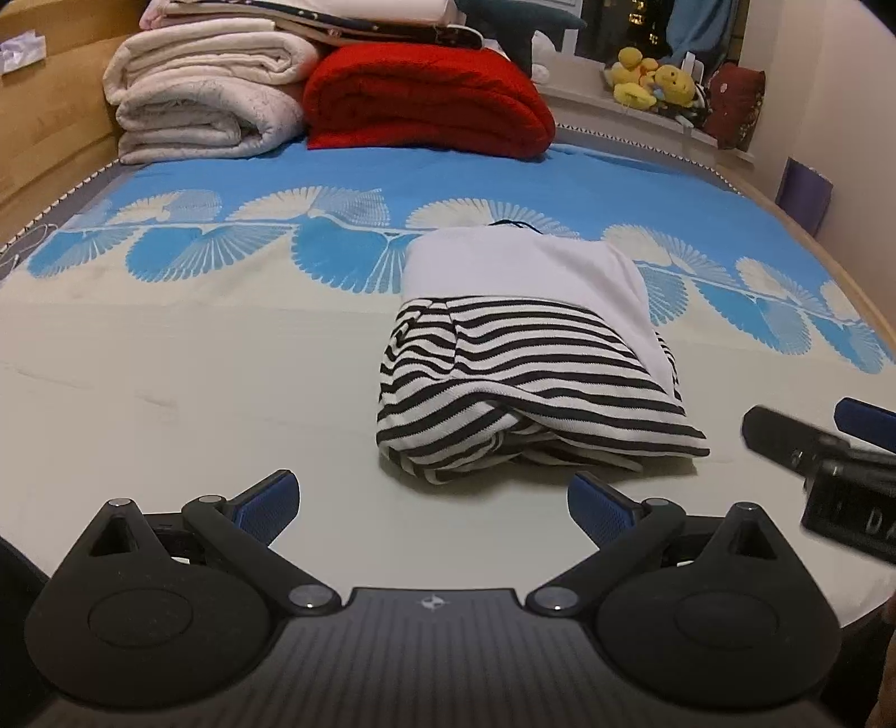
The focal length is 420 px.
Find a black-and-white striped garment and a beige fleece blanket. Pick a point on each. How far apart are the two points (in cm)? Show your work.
Black-and-white striped garment: pixel (483, 380), depth ≈ 25.0 cm
Beige fleece blanket: pixel (169, 117), depth ≈ 74.0 cm
Offset in the image plane ≈ 95.8 cm
Depth offset = 74.0 − 25.0 = 49.0 cm
Distance = √(offset in the image plane² + depth offset²) = √(95.8² + 49.0²) = 107.6 cm
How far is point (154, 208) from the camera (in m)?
0.613
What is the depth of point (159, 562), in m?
0.058
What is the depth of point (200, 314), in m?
0.412
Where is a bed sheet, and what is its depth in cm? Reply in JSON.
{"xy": [197, 335], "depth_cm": 39.0}
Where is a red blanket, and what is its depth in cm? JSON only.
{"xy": [371, 94], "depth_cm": 75.2}
